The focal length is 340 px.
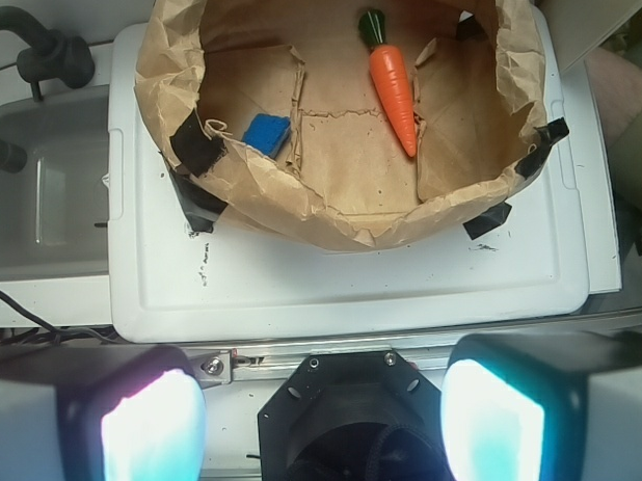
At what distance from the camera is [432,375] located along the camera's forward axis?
0.908 ft

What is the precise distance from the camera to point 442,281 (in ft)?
0.94

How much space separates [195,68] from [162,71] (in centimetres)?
2.1

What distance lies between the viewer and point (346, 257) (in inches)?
11.31

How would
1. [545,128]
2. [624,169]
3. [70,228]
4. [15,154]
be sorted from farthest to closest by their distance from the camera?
[624,169] > [70,228] > [15,154] > [545,128]

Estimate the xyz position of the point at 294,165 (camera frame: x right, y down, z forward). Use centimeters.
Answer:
(-2.1, -6.1, 27.8)

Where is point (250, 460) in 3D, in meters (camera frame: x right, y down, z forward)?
(-0.058, 0.184, 0.274)

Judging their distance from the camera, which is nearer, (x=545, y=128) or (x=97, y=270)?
(x=545, y=128)

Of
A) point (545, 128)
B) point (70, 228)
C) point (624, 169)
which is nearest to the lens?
point (545, 128)

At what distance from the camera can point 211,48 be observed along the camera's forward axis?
296 millimetres

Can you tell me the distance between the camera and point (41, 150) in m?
0.34

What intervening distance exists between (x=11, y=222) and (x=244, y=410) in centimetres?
31.0

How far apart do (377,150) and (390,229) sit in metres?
0.16

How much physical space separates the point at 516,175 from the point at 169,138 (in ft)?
0.59

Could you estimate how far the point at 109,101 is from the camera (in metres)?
0.30

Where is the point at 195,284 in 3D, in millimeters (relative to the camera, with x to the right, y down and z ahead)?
(-106, 37, 285)

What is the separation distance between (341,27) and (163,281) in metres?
0.27

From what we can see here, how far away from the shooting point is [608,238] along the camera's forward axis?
29.3 cm

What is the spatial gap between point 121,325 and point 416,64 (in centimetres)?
33.4

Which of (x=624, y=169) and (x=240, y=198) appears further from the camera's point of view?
(x=624, y=169)

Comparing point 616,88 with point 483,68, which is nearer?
point 483,68

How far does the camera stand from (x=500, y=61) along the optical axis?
0.678ft

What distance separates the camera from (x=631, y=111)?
0.41m
